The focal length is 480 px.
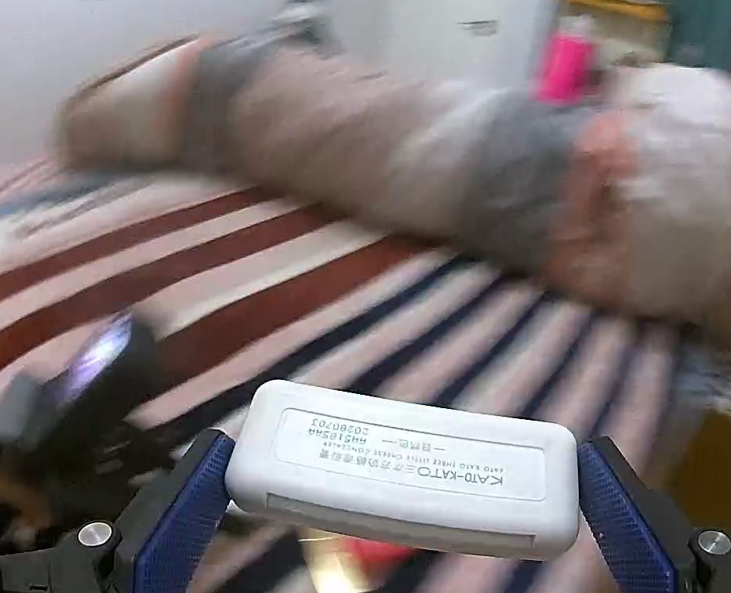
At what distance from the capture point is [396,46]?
330.0 cm

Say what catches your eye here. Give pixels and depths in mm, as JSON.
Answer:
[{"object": "white concealer case", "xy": [409, 469], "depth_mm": 100}]

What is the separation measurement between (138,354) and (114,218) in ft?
1.925

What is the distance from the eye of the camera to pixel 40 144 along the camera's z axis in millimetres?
1813

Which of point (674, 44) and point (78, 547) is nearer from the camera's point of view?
point (78, 547)

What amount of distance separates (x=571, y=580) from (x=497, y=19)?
3318mm

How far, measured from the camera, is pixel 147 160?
878 millimetres

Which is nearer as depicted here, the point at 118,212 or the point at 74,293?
the point at 74,293

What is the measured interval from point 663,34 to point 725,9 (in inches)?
17.29

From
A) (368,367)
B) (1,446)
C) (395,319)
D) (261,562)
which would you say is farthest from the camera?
(395,319)

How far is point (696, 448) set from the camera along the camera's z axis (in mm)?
195

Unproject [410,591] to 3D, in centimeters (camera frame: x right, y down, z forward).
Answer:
(2.6, 18.9, 26.7)

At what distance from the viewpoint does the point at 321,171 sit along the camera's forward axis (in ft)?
2.409

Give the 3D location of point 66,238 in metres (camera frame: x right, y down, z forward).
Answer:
(-0.452, -0.089, 0.624)

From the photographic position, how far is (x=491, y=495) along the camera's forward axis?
0.095m

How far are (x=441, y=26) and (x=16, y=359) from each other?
3412mm

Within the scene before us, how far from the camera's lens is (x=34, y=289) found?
0.504m

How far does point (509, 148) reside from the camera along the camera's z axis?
613 mm
